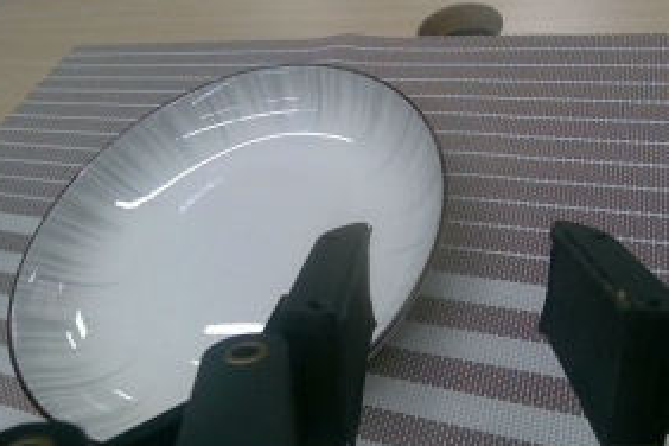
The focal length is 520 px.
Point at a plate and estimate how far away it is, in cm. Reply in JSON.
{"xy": [292, 153], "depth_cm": 25.6}
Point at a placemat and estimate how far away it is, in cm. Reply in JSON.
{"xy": [599, 129], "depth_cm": 23.4}
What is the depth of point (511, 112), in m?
0.251
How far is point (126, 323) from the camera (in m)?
0.219
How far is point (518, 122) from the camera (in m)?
0.247
